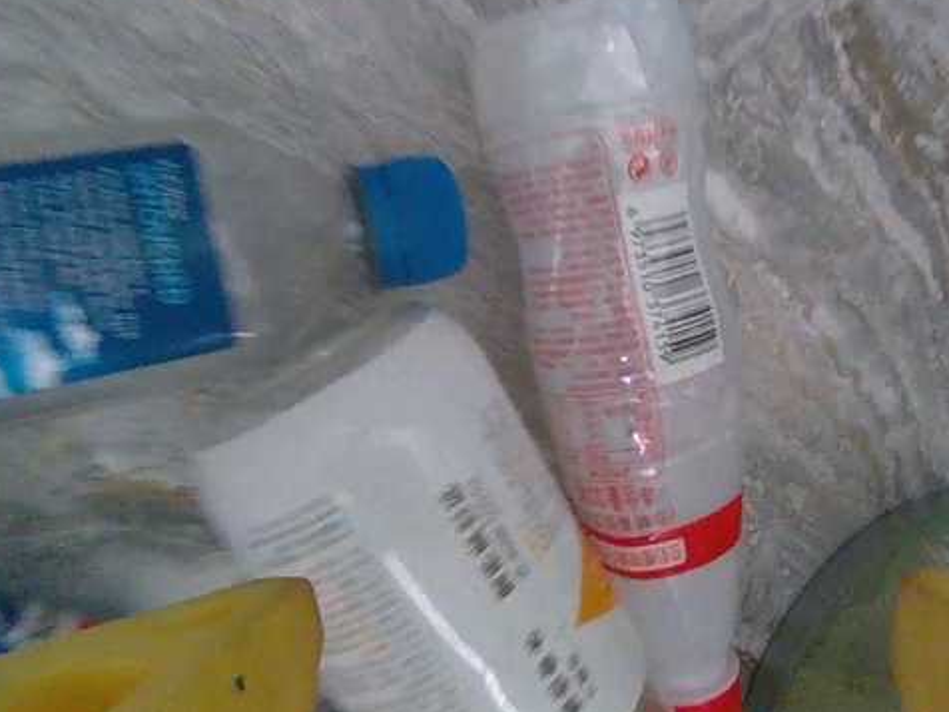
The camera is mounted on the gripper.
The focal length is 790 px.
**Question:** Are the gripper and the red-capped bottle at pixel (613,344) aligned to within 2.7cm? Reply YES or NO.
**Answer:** YES

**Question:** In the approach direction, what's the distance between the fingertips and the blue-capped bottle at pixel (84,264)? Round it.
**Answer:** The blue-capped bottle at pixel (84,264) is 6cm ahead.

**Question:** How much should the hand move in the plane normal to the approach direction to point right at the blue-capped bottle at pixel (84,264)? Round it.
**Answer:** It's 9cm to the left and 2cm up.

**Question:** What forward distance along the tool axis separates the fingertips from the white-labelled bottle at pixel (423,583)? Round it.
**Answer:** 4cm along the approach axis.

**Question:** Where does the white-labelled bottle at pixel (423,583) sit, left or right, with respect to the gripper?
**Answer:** That's left.

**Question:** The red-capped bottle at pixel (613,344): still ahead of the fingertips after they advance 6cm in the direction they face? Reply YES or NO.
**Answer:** YES

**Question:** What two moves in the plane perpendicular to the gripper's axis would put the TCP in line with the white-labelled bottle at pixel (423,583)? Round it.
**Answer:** Go 3cm to the left and 4cm down.

